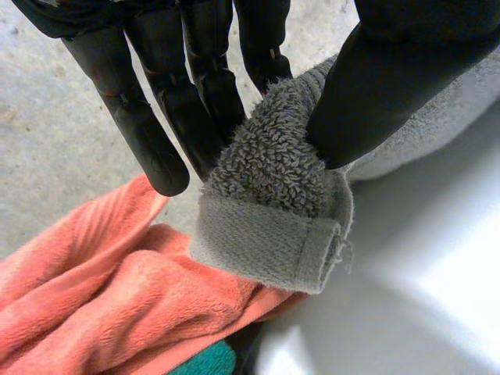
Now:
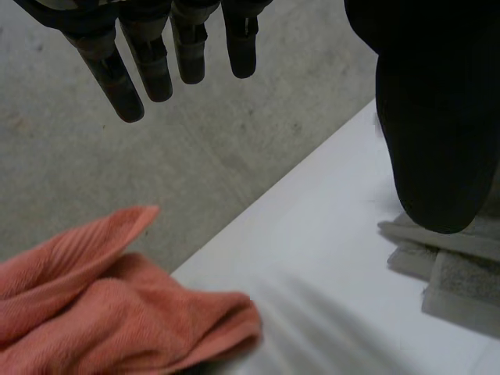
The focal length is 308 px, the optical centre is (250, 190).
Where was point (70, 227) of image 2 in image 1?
hidden
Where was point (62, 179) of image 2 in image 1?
[68, 169]
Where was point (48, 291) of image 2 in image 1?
[79, 273]
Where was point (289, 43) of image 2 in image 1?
out of view
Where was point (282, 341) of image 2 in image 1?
[338, 287]
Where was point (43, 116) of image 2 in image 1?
[35, 106]
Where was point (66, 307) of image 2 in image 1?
[100, 287]
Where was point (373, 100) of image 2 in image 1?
hidden
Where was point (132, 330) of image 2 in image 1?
[177, 296]
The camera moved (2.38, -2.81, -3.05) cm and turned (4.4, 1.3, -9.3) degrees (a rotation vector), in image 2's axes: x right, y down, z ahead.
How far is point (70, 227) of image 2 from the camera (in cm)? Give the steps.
Same point in image 1: hidden, so can't triangulate
Depth by eye ≈ 58.5 cm
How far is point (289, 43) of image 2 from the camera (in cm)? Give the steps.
Same point in image 1: out of view, so can't triangulate
Depth by eye ≈ 72.5 cm
